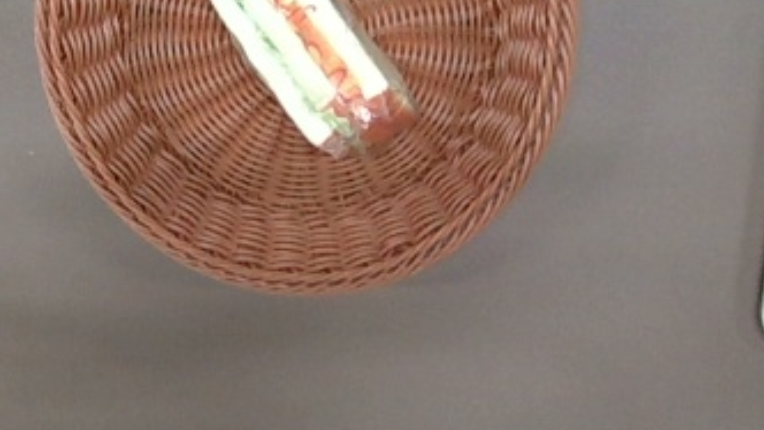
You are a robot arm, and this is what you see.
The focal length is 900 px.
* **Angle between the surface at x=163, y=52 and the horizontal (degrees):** 3 degrees
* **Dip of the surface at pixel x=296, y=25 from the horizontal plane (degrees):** 42 degrees
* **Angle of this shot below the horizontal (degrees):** 74 degrees
